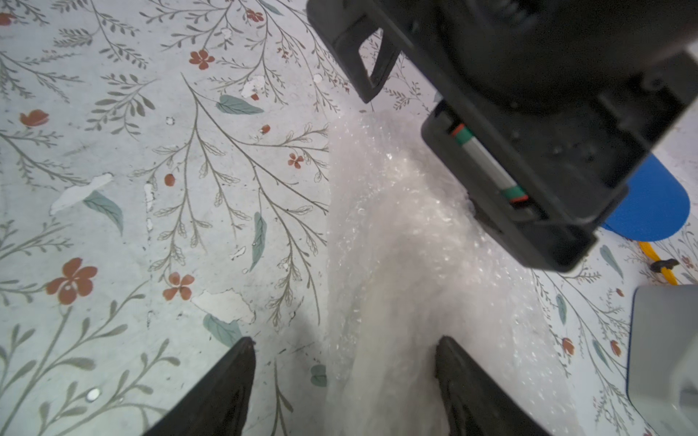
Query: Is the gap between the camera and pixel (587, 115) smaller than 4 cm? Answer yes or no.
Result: no
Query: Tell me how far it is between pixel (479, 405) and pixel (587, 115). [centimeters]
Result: approximately 8.5 cm
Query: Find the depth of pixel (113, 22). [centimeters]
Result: approximately 18.4 cm
